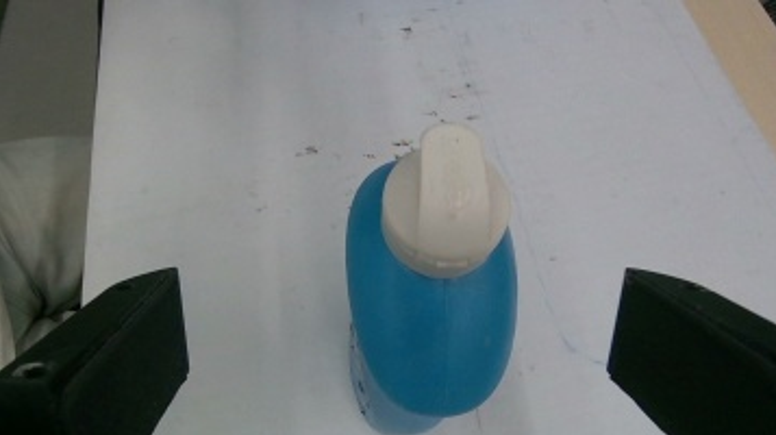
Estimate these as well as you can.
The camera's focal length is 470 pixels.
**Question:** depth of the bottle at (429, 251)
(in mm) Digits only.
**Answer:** 116

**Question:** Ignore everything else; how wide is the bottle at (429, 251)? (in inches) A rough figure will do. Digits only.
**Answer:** 2

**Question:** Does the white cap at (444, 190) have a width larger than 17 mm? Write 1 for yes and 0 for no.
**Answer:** 1

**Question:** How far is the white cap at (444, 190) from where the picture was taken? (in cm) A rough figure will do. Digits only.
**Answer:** 11

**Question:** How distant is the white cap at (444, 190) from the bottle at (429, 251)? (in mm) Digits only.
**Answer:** 15

